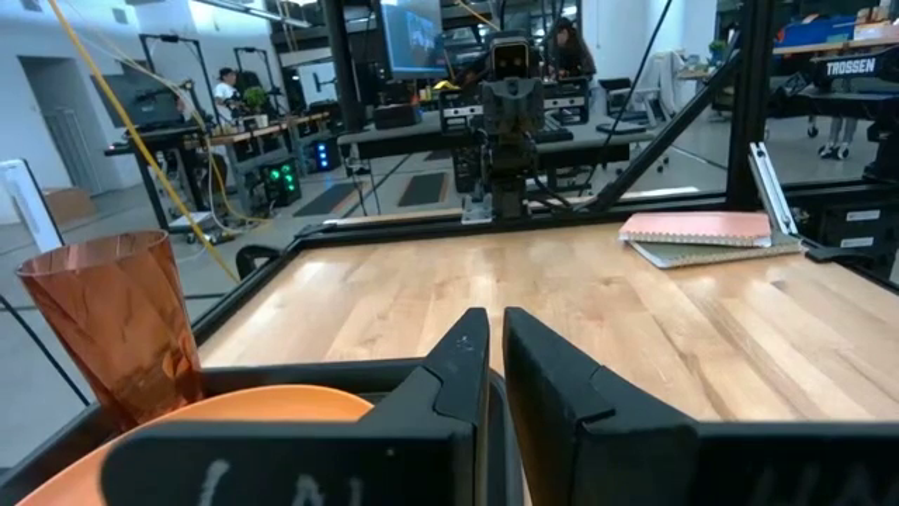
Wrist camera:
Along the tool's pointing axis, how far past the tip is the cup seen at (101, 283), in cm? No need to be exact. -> Approximately 18 cm
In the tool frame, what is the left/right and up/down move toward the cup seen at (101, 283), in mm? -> Left 250 mm / down 65 mm
